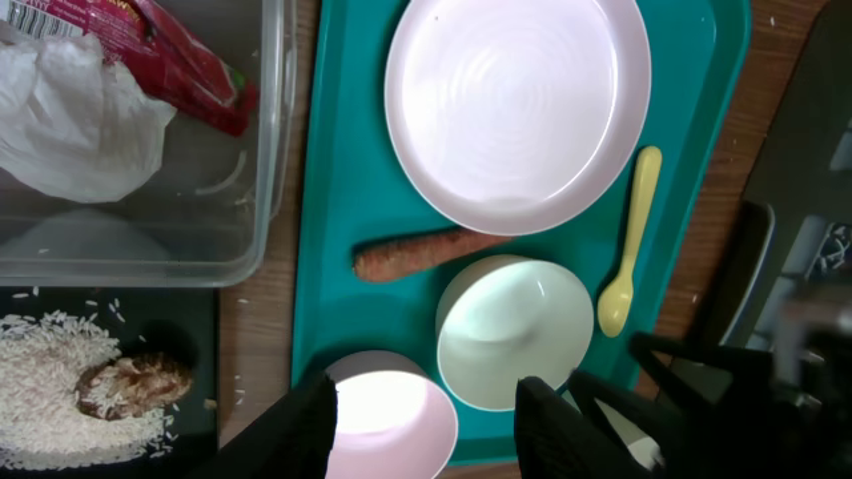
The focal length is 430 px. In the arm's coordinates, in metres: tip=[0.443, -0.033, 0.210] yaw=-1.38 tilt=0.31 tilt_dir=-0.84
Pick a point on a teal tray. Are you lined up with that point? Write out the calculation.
Teal tray: at (365, 206)
Going straight down, the gripper lands at: (343, 199)
Offset right in the image ~ 0.014 m
Offset up in the image ~ -0.006 m
Image right, in the arm's axes = (cos(yaw), sin(yaw)) = (cos(-1.38), sin(-1.38)) = (0.190, -0.982)
Image up, in the arm's axes = (-sin(yaw), cos(yaw)) = (0.982, 0.190)
Move = offset right * image right + offset up * image up = 0.014 * (0.190, -0.982) + (-0.006) * (0.982, 0.190) = (-0.003, -0.015) m
New position = tip + move = (0.443, -0.033) + (-0.003, -0.015) = (0.440, -0.048) m
Distance to move = sqrt((-0.003)**2 + (-0.015)**2) = 0.015 m
Lined up (within 0.02 m)? 0.015 < 0.02, so yes
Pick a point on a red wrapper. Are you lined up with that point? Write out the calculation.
Red wrapper: at (181, 73)
Going straight down, the gripper lands at: (343, 199)
Offset right in the image ~ -0.083 m
Offset up in the image ~ 0.076 m
Image right, in the arm's axes = (cos(yaw), sin(yaw)) = (cos(-1.38), sin(-1.38)) = (0.190, -0.982)
Image up, in the arm's axes = (-sin(yaw), cos(yaw)) = (0.982, 0.190)
Move = offset right * image right + offset up * image up = -0.083 * (0.190, -0.982) + 0.076 * (0.982, 0.190) = (0.059, 0.096) m
New position = tip + move = (0.443, -0.033) + (0.059, 0.096) = (0.502, 0.063) m
Distance to move = sqrt(0.059**2 + 0.096**2) = 0.113 m
Lined up (within 0.02 m)? 0.113 >= 0.02, so no
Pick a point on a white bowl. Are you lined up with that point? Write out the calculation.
White bowl: at (515, 313)
Going straight down, the gripper lands at: (343, 199)
Offset right in the image ~ 0.128 m
Offset up in the image ~ -0.094 m
Image right, in the arm's axes = (cos(yaw), sin(yaw)) = (cos(-1.38), sin(-1.38)) = (0.190, -0.982)
Image up, in the arm's axes = (-sin(yaw), cos(yaw)) = (0.982, 0.190)
Move = offset right * image right + offset up * image up = 0.128 * (0.190, -0.982) + (-0.094) * (0.982, 0.190) = (-0.068, -0.144) m
New position = tip + move = (0.443, -0.033) + (-0.068, -0.144) = (0.375, -0.177) m
Distance to move = sqrt((-0.068)**2 + (-0.144)**2) = 0.159 m
Lined up (within 0.02 m)? 0.159 >= 0.02, so no
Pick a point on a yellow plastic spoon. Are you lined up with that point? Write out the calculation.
Yellow plastic spoon: at (614, 304)
Going straight down, the gripper lands at: (343, 199)
Offset right in the image ~ 0.219 m
Offset up in the image ~ -0.096 m
Image right, in the arm's axes = (cos(yaw), sin(yaw)) = (cos(-1.38), sin(-1.38)) = (0.190, -0.982)
Image up, in the arm's axes = (-sin(yaw), cos(yaw)) = (0.982, 0.190)
Move = offset right * image right + offset up * image up = 0.219 * (0.190, -0.982) + (-0.096) * (0.982, 0.190) = (-0.053, -0.233) m
New position = tip + move = (0.443, -0.033) + (-0.053, -0.233) = (0.390, -0.266) m
Distance to move = sqrt((-0.053)**2 + (-0.233)**2) = 0.239 m
Lined up (within 0.02 m)? 0.239 >= 0.02, so no
